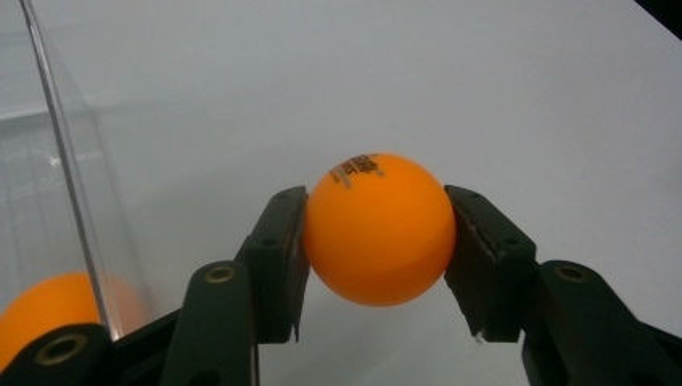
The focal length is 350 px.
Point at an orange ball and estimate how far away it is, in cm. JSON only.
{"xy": [380, 214], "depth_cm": 6.6}
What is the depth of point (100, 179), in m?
0.173
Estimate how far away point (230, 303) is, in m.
0.060
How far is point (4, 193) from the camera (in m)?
0.160
